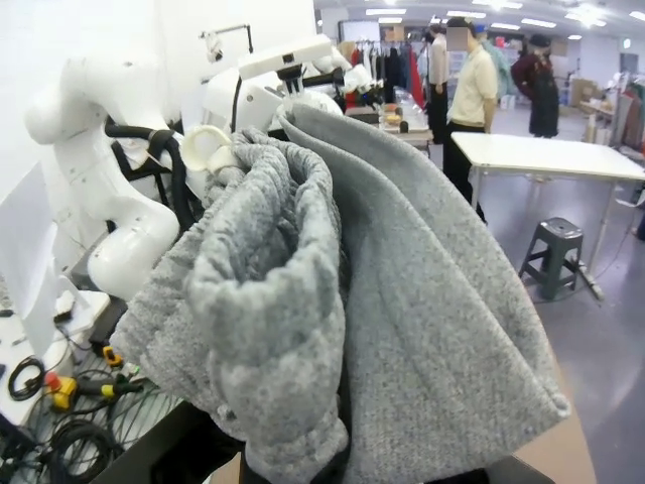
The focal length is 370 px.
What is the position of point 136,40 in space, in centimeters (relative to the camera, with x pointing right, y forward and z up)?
(-205.2, 317.2, 232.0)

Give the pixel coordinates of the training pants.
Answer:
(333, 334)

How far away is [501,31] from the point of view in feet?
15.80

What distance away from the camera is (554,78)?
2979 millimetres

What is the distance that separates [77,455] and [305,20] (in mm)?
4195

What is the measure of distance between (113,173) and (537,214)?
337.2cm

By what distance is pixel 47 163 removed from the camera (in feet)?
7.30

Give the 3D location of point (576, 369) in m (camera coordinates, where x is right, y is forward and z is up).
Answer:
(1.321, 1.501, -0.613)

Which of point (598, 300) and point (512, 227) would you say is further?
point (512, 227)

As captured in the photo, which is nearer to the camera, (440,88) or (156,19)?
(156,19)

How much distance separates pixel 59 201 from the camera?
2406 millimetres

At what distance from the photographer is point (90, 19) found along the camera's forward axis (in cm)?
239.2

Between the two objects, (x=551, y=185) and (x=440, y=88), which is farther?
(x=440, y=88)

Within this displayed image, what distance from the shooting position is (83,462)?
0.58 m

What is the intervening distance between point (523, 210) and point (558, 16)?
433.1 centimetres

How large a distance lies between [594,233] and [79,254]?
14.676 feet

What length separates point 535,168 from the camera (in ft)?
5.00

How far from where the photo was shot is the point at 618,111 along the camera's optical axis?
3.32m
